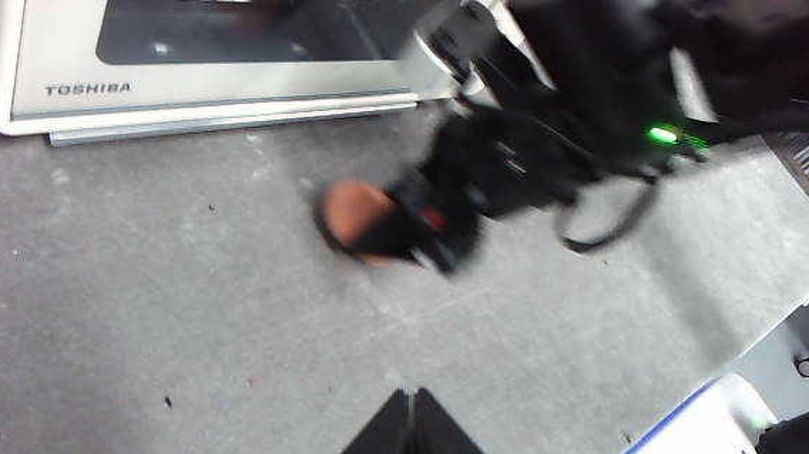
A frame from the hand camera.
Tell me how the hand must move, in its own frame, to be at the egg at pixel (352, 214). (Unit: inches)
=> left by 1.5 in, down by 2.0 in, forward by 11.4 in
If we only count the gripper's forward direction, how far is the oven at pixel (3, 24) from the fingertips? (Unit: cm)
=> 17.3 cm
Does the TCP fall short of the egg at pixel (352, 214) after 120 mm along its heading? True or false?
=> true
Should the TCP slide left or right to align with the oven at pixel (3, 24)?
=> left
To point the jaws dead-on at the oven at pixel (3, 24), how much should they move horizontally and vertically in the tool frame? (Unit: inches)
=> left by 6.6 in, up by 2.6 in
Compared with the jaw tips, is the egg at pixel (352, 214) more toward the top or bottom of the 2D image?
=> top
